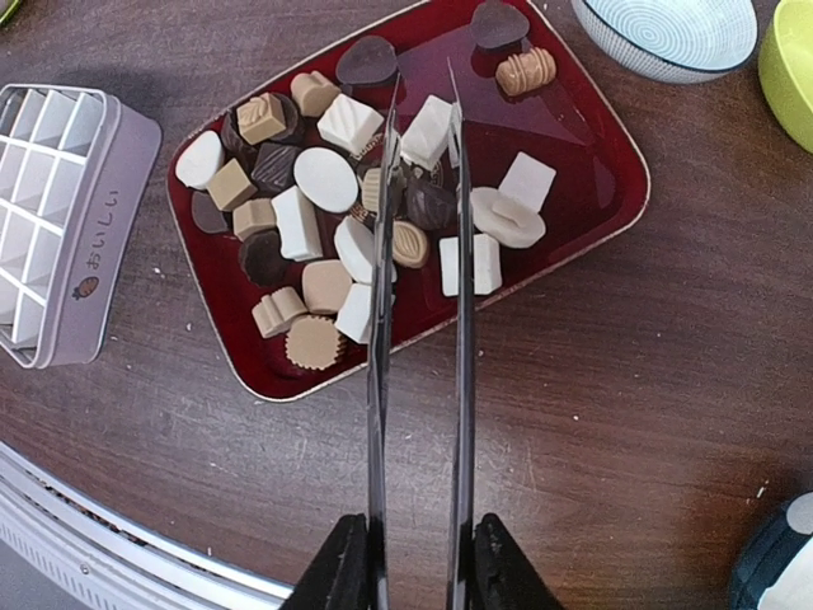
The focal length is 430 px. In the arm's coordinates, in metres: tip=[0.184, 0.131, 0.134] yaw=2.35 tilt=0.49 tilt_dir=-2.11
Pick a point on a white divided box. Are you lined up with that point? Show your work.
White divided box: pixel (64, 184)
Where the gripper would land: (450, 421)
Gap right in the picture ≈ -0.243 m
Gap up in the picture ≈ 0.142 m
Picture right, in the arm's axes = (cos(yaw), sin(yaw)) = (cos(2.35), sin(2.35)) = (-0.703, 0.711)
Picture up, in the arm's axes = (-sin(yaw), cos(yaw)) = (-0.711, -0.703)
Move = gap right * picture right + gap up * picture up = -0.243 * (-0.703, 0.711) + 0.142 * (-0.711, -0.703) = (0.070, -0.273) m
Target = tip + move = (0.184, 0.131) + (0.070, -0.273) = (0.254, -0.142) m
Length of the move = sqrt(0.070^2 + (-0.273)^2) = 0.282 m
Lined up (within 0.02 m)? 0.282 >= 0.02, so no
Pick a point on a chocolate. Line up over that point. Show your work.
Chocolate: pixel (369, 64)
Where the gripper would land: (450, 421)
Gap right in the picture ≈ -0.037 m
Gap up in the picture ≈ 0.190 m
Picture right, in the arm's axes = (cos(yaw), sin(yaw)) = (cos(2.35), sin(2.35)) = (-0.703, 0.711)
Picture up, in the arm's axes = (-sin(yaw), cos(yaw)) = (-0.711, -0.703)
Move = gap right * picture right + gap up * picture up = -0.037 * (-0.703, 0.711) + 0.190 * (-0.711, -0.703) = (-0.109, -0.160) m
Target = tip + move = (0.184, 0.131) + (-0.109, -0.160) = (0.075, -0.029) m
Length of the move = sqrt((-0.109)^2 + (-0.160)^2) = 0.194 m
Lined up already (within 0.02 m)? 0.194 >= 0.02, so no
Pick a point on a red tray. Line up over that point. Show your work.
Red tray: pixel (565, 126)
Where the gripper would land: (450, 421)
Gap right in the picture ≈ 0.068 m
Gap up in the picture ≈ 0.155 m
Picture right, in the arm's axes = (cos(yaw), sin(yaw)) = (cos(2.35), sin(2.35)) = (-0.703, 0.711)
Picture up, in the arm's axes = (-sin(yaw), cos(yaw)) = (-0.711, -0.703)
Move = gap right * picture right + gap up * picture up = 0.068 * (-0.703, 0.711) + 0.155 * (-0.711, -0.703) = (-0.158, -0.061) m
Target = tip + move = (0.184, 0.131) + (-0.158, -0.061) = (0.026, 0.070) m
Length of the move = sqrt((-0.158)^2 + (-0.061)^2) = 0.169 m
Lined up already (within 0.02 m)? 0.169 >= 0.02, so no
